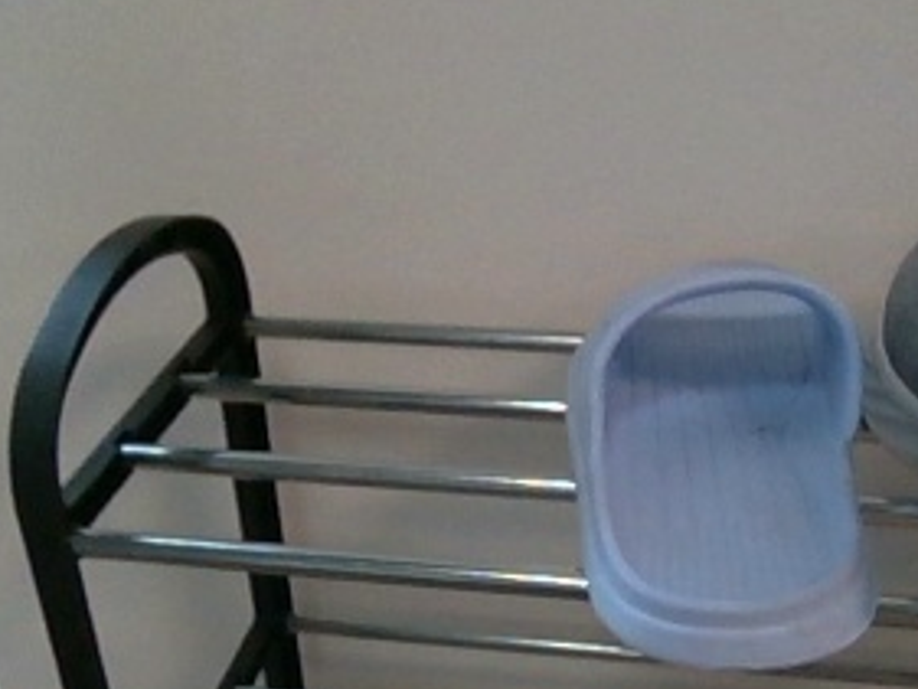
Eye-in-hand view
1. How wide does the light blue slide slipper at 717,396 measure? Tell me briefly.
3.5 in wide.
2. Give me the range from the camera to the light blue slide slipper at 717,396. Answer in a sentence.
The light blue slide slipper at 717,396 sits about 18.5 in away.
